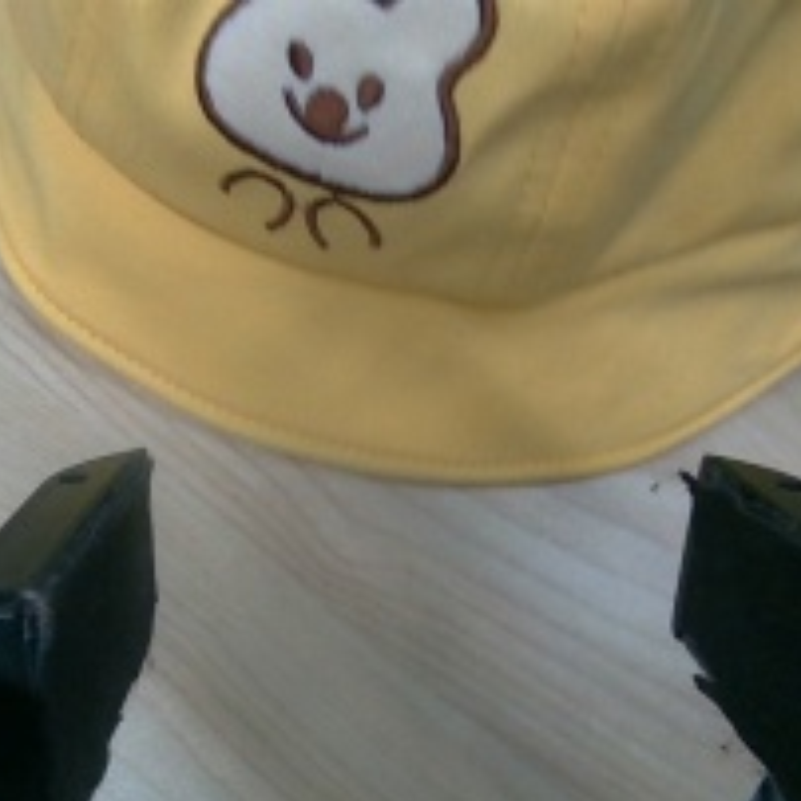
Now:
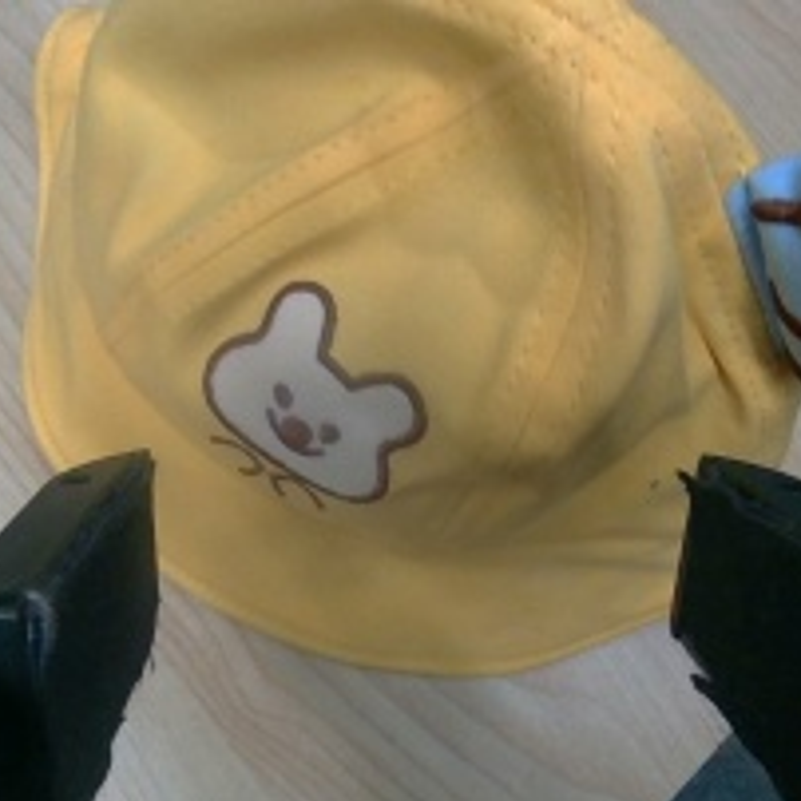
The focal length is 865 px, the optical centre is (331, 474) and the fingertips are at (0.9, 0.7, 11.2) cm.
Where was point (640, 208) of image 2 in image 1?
out of view
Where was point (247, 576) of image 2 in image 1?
[305, 396]
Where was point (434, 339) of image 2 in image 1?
out of view
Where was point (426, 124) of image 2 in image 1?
out of view
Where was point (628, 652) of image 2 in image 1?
[773, 414]
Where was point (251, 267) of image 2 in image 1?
out of view
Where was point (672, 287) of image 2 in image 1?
out of view
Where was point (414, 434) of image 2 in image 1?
[482, 38]
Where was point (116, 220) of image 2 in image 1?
out of view
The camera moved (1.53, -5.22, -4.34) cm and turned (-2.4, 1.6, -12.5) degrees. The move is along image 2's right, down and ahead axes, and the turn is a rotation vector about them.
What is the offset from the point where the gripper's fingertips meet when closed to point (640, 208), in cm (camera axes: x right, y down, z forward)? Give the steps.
Same point in image 1: out of view, so can't triangulate
Estimated depth ≈ 13.4 cm
Right of the camera = (x - centre x) · depth / focal length = (640 - 331) · 13.4 / 865 = 4.8 cm
Down from the camera = (y - centre y) · depth / focal length = (208 - 474) · 13.4 / 865 = -4.1 cm
Offset = (right, down, depth) - fingertips = (4.8, -4.1, 13.4) - (0.9, 0.7, 11.2) = (3.9, -4.8, 2.2) cm
Between the fingers? no
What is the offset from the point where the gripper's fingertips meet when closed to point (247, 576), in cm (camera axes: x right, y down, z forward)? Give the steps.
Same point in image 1: (305, 396)
Lens distortion: small
Corrected for the turn = (305, 396) rotated by (2.4, -1.6, 12.5) degrees = (302, 353)
Shift in y = 353 - 576 = -223 px
Pixels from centre = 353 - 474 = -121 px
Depth = (focal length · move down - pixels from centre · move ahead) / shift = (865 · (-5.22) - (-121) · (-4.34)) / (-223) = (-4515.3 - 525.14) / (-223) = -5040.44 / (-223) = 22.6 cm
Right of the camera = (x - centre x) · depth / focal length = (247 - 331) · 22.6 / 865 = -2.2 cm
Down from the camera = (y - centre y) · depth / focal length = (576 - 474) · 22.6 / 865 = 2.7 cm
Offset = (right, down, depth) - fingertips = (-2.2, 2.7, 22.6) - (0.9, 0.7, 11.2) = (-3.1, 2.0, 11.4) cm
Between the fingers? no
